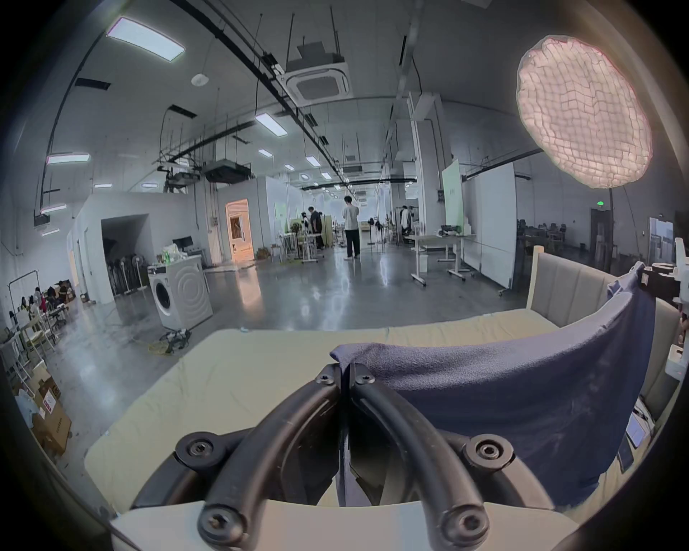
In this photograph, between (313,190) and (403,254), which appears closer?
(403,254)

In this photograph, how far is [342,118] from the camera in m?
5.433

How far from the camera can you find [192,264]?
80.87 inches

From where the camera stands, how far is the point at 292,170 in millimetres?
6873

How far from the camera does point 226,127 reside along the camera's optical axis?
4159mm

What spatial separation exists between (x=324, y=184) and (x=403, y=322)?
611.0 cm

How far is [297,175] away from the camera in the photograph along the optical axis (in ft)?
23.009

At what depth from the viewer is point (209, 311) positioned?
2.293 m

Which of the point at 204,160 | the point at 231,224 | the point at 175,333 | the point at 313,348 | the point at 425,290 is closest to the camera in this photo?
the point at 313,348

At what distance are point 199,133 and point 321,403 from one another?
7.377 meters

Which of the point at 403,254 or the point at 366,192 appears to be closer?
the point at 403,254

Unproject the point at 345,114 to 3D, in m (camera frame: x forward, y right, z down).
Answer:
(5.255, 0.018, -5.231)

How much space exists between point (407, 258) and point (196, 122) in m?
7.024

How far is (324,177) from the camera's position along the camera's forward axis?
7.052 metres

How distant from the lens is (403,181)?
20.722 ft

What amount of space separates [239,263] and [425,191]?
20.197 ft

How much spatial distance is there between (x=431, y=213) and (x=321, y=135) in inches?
187.60

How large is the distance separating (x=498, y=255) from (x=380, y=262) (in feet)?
8.703

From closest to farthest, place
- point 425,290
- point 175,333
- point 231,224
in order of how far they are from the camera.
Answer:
point 175,333, point 425,290, point 231,224

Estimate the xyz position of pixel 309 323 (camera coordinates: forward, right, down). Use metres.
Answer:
(2.160, -0.387, 0.507)

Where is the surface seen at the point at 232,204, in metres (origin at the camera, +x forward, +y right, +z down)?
(6.480, -4.102, -2.640)

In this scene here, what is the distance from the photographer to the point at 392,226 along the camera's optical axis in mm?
6636

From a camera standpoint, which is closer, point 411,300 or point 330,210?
point 411,300
